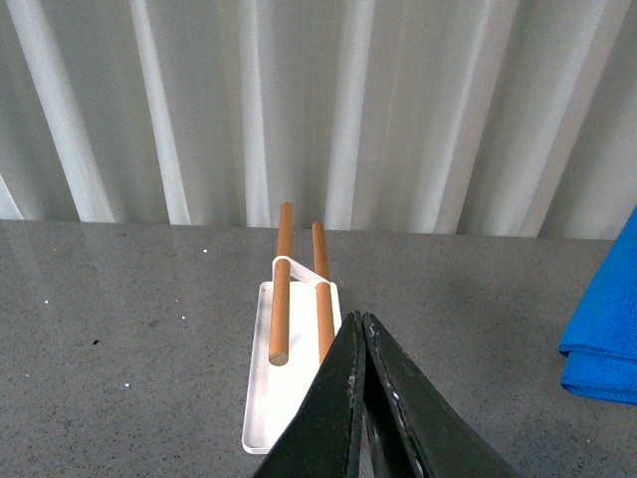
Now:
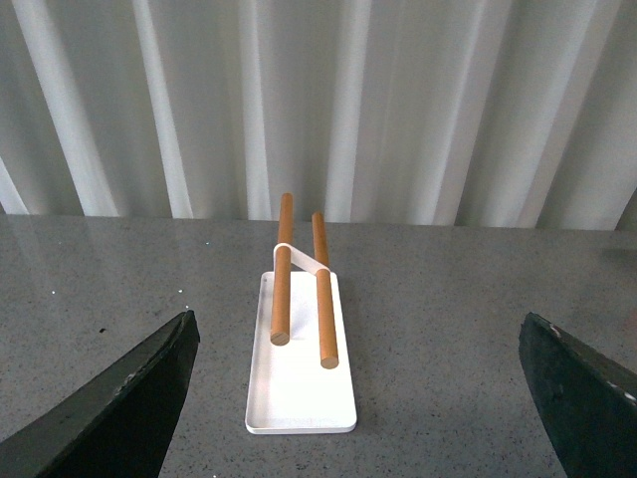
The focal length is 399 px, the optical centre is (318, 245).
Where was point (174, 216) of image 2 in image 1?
[172, 222]
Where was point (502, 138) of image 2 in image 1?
[505, 146]
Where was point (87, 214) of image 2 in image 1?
[82, 220]
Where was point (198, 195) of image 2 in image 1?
[196, 202]
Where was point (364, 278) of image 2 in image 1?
[365, 288]
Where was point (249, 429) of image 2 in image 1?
[246, 449]
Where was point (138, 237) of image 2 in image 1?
[135, 244]
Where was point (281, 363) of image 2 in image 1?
[277, 382]
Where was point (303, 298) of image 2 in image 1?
[302, 309]
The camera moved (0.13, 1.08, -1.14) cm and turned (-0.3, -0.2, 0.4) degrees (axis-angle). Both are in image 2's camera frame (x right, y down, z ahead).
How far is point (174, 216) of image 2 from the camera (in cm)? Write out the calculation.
In image 1: (172, 222)
Lens distortion: small
Corrected for the turn = (172, 222) rotated by (0.3, 0.2, -0.4) degrees = (173, 221)
Parallax in y = 221 - 216 = 5 px, too small to triangulate
Depth ≈ 74.0 cm
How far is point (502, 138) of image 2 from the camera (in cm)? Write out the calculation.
In image 1: (505, 146)
Lens distortion: small
Corrected for the turn = (505, 146) rotated by (0.3, 0.2, -0.4) degrees = (506, 142)
Parallax in x = 506 - 502 = 4 px, too small to triangulate
Depth ≈ 68.8 cm
